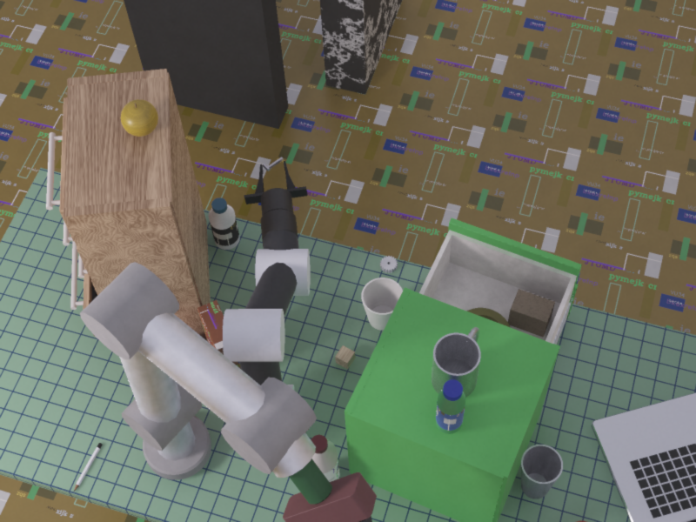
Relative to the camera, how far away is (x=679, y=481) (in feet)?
6.87

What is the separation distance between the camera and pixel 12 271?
7.790 feet

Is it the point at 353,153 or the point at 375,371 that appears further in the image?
the point at 353,153

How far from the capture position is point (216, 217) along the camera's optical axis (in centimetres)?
229.7

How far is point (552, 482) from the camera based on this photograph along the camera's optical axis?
6.552 feet

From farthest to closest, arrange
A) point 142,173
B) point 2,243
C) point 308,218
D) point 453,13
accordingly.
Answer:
point 453,13 > point 308,218 > point 2,243 > point 142,173

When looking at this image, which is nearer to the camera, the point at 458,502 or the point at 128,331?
the point at 128,331

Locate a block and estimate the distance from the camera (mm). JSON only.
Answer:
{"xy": [344, 357], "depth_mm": 2222}

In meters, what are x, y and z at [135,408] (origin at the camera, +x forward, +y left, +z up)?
(1.967, 0.364, -0.252)

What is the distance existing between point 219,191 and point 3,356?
3.603 ft

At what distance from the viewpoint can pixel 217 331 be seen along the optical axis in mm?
2109

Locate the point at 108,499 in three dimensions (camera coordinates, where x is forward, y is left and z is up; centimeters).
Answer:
(212.1, 44.2, -44.0)

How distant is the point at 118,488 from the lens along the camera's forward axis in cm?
213.2

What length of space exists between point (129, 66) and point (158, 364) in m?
2.04

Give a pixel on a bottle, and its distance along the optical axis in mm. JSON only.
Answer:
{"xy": [451, 407], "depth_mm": 1771}

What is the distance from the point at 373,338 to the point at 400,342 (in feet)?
1.09

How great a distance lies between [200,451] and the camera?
6.977 ft

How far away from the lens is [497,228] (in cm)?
316.6

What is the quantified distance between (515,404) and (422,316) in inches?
8.70
